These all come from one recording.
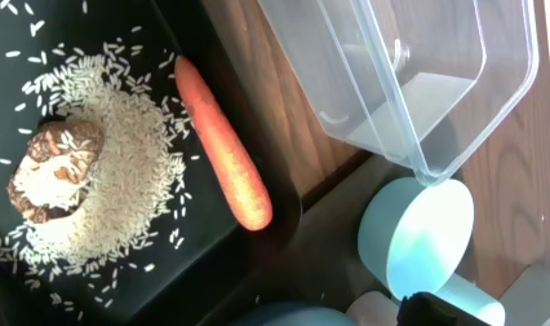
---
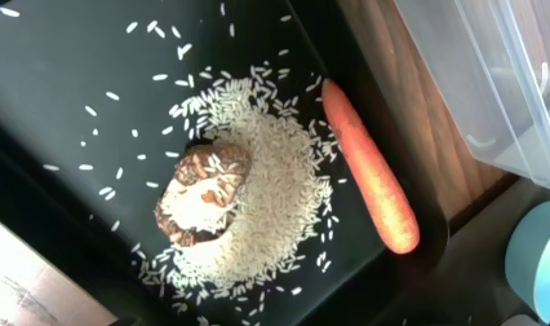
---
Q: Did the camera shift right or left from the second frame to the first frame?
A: Right
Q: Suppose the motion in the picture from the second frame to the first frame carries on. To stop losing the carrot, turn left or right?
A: Left
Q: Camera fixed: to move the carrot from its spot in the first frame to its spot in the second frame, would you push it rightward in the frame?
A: Yes
